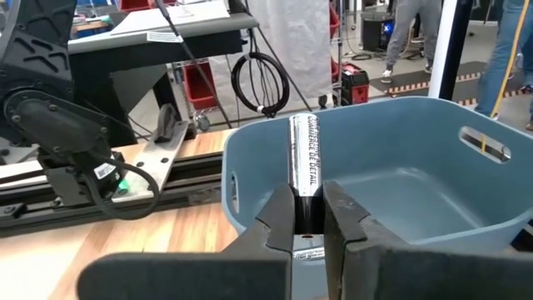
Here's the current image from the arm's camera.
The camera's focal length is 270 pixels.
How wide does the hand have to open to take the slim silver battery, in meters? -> 0.013 metres
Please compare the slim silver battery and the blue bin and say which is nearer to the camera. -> the slim silver battery
